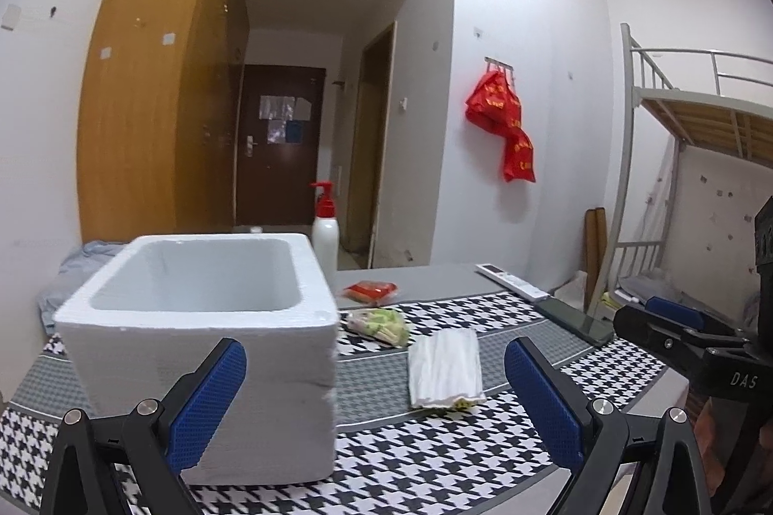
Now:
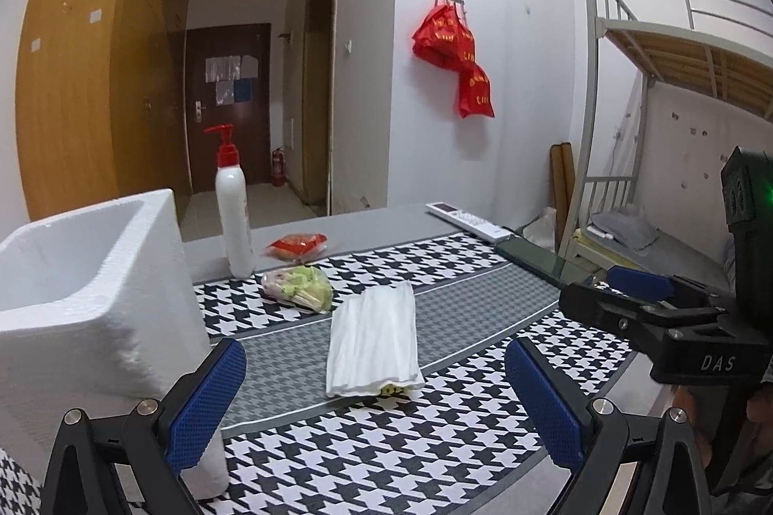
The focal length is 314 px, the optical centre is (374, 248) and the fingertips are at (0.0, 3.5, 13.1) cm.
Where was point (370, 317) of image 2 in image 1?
[444, 351]
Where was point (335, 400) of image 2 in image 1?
[416, 411]
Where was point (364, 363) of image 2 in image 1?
[441, 383]
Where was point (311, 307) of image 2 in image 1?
[389, 342]
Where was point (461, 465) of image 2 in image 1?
[510, 460]
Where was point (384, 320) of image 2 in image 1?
[455, 353]
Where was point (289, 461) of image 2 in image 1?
[381, 454]
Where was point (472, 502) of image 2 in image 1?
[518, 486]
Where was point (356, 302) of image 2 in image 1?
[430, 339]
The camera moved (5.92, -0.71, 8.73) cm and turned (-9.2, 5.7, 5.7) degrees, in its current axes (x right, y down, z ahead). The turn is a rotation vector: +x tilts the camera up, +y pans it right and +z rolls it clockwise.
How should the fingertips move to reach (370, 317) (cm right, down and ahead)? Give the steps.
In image 1: (444, 351)
Lens distortion: too large to triangulate
Depth by eye ≈ 28.6 cm
Right of the camera = (x − centre x) × depth / focal length = (370 − 374) × 28.6 / 314 = -0.4 cm
Down from the camera = (y − centre y) × depth / focal length = (317 − 248) × 28.6 / 314 = 6.3 cm
From the fingertips = (right, down, depth) − fingertips = (-0.4, 6.3, 28.6) − (0.0, 3.5, 13.1) = (-0.4, 2.8, 15.5) cm
Between the fingers? no
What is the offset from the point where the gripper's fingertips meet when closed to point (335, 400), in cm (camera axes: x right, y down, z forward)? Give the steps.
In image 1: (416, 411)
Lens distortion: too large to triangulate
Depth by eye ≈ 23.7 cm
Right of the camera ≈ -3.2 cm
Down from the camera ≈ 12.6 cm
From the fingertips = (right, down, depth) − fingertips = (-3.2, 12.6, 23.7) − (0.0, 3.5, 13.1) = (-3.2, 9.1, 10.6) cm
Between the fingers? no
